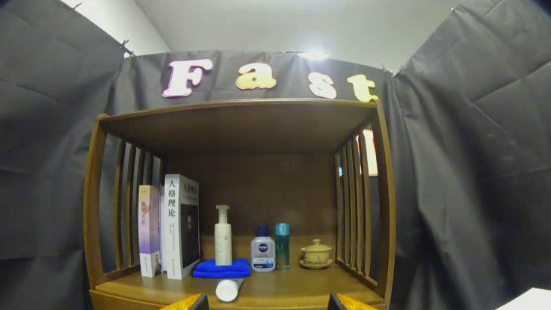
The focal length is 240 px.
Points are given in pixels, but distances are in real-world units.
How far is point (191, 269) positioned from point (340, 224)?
430 millimetres

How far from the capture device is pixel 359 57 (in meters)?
2.491

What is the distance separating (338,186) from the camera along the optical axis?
703mm

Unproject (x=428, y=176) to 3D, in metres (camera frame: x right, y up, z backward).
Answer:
(0.771, -0.087, -1.063)

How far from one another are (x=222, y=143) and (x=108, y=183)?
2.322 feet

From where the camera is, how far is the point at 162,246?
1.676 ft

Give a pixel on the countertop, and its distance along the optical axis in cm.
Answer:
(298, 293), 38.0 cm

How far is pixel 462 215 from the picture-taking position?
79.5 cm

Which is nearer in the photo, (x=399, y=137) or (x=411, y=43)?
(x=399, y=137)

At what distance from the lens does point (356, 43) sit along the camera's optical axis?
2.463 m

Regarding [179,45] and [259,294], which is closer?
[259,294]

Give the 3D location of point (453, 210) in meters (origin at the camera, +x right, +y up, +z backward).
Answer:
(0.792, -0.233, -0.852)

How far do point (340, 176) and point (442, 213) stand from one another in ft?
2.117

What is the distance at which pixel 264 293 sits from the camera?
38.2 centimetres

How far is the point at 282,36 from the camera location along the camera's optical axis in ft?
8.449

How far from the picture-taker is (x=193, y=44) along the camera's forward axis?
2751 millimetres

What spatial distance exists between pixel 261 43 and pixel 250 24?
0.326 metres

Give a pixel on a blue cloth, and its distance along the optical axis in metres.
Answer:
(213, 270), 0.493 metres

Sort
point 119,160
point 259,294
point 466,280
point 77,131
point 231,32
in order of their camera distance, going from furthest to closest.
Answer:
point 231,32, point 77,131, point 466,280, point 119,160, point 259,294
